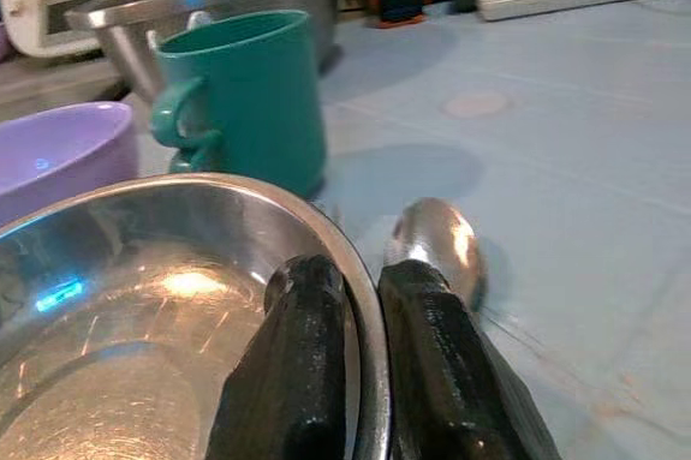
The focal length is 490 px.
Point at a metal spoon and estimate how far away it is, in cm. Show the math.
Position in the image: (435, 236)
Edge pixels: (396, 223), (486, 270)
Apparent size = sqrt((486 - 396)**2 + (270 - 223)**2) = 102 px
True size ~ 4.1 cm
Depth = focal length * true size / apparent size = 490 * 4.1 / 102 = 19.7 cm
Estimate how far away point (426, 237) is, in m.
0.189
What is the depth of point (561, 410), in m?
0.146
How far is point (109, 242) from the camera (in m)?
0.167
